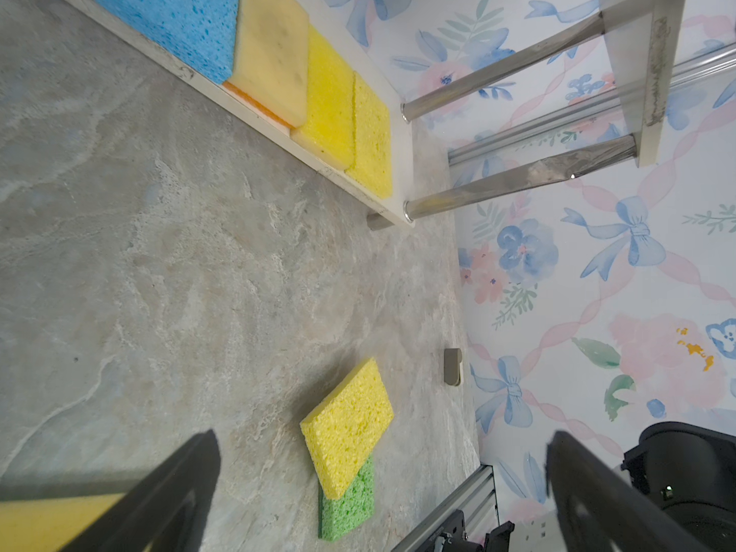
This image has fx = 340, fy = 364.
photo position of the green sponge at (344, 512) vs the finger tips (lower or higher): lower
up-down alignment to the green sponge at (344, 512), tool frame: down 29.2 cm
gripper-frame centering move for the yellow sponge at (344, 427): left 3.6 cm, down 21.7 cm
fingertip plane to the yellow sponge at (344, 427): 17.8 cm
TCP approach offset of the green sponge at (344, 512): 14.3 cm
